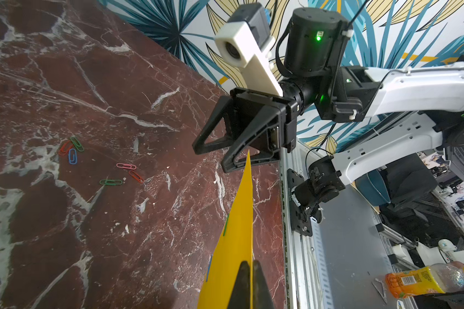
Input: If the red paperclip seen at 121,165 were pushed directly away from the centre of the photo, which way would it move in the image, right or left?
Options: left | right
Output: left
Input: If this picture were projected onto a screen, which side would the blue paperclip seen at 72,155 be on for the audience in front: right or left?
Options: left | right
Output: left
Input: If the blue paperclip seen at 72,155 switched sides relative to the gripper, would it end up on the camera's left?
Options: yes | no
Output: no
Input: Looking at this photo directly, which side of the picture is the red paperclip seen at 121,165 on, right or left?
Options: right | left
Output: left
